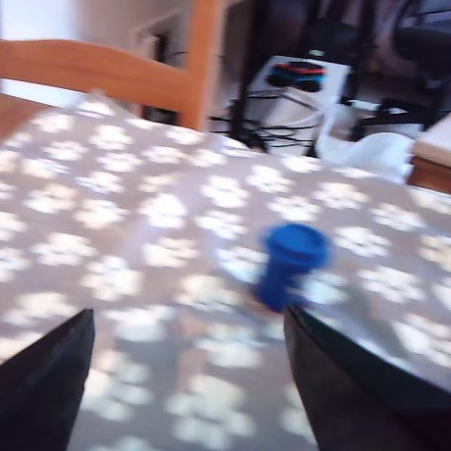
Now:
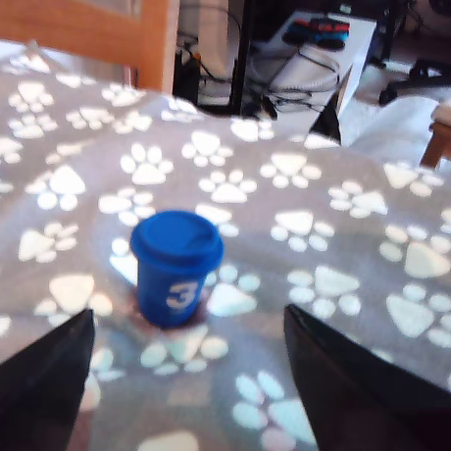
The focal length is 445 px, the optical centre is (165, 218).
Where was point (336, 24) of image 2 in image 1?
[313, 66]
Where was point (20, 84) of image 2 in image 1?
[96, 126]
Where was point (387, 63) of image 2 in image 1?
[354, 101]
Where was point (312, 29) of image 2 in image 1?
[292, 72]
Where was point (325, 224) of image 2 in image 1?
[378, 235]
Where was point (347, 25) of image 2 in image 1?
[322, 67]
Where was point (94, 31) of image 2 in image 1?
[140, 80]
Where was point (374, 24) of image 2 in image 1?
[346, 66]
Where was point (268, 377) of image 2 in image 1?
[370, 343]
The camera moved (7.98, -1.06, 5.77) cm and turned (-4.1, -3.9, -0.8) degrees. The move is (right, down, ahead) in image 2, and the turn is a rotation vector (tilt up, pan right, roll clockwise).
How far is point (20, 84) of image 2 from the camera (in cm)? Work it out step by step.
In image 1: (96, 126)
Lens distortion: small
Corrected for the turn = (96, 126) rotated by (4.1, 3.9, 0.8) degrees = (127, 92)
Disparity in x = 127 - 20 = 107 px
Pixels from centre = 127 - 165 = -38 px
Depth = (focal length * move right - pixels from centre * move ahead) / disparity = (445 * 7.98 - (-38) * 5.77) / 107 = (3551.1 - (-219.26)) / 107 = 3770.36 / 107 = 35.2 cm
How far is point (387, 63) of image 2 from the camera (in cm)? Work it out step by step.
In image 1: (354, 101)
Lens distortion: small
Corrected for the turn = (354, 101) rotated by (4.1, 3.9, 0.8) degrees = (398, 65)
Disparity in x = 398 - 387 = 11 px
Pixels from centre = 398 - 165 = 233 px
Depth = (focal length * move right - pixels from centre * move ahead) / disparity = (445 * 7.98 - 233 * 5.77) / 11 = (3551.1 - 1344.41) / 11 = 2206.69 / 11 = 200.6 cm
